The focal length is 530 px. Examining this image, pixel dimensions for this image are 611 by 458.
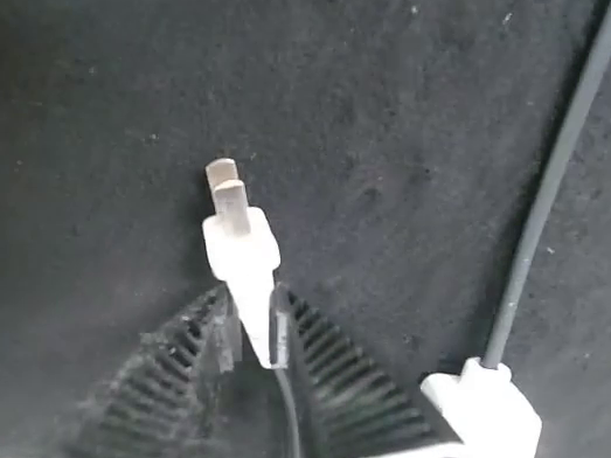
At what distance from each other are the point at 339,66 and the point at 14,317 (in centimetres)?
9.9

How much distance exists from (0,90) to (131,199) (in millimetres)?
35

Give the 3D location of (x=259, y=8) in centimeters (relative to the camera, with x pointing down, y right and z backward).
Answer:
(-4.6, -1.0, -11.1)

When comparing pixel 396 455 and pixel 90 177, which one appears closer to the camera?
pixel 396 455

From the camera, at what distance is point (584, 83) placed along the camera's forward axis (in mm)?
123

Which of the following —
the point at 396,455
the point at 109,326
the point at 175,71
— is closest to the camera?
the point at 396,455

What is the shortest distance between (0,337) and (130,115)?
0.067m

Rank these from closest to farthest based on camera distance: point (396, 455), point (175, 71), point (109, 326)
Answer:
point (396, 455)
point (175, 71)
point (109, 326)

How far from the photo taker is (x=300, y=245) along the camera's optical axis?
132 mm

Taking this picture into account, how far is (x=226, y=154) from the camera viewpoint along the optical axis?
12.1cm

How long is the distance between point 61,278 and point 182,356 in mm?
47

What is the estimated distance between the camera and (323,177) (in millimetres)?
126

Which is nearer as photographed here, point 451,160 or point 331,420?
point 331,420

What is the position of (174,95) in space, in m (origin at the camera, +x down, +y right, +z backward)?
(-0.029, -0.029, -0.115)

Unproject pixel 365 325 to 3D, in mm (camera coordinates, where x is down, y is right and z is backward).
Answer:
(26, 16, -143)

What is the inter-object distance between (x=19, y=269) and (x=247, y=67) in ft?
0.239

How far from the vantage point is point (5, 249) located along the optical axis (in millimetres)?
123

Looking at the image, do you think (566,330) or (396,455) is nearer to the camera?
(396,455)

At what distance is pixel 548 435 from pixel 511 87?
0.352 ft

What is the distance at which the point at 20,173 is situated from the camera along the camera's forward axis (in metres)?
0.118

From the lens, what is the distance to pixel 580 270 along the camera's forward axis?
0.472 ft

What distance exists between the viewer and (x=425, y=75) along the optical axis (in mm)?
120

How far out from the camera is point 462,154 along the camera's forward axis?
128 millimetres
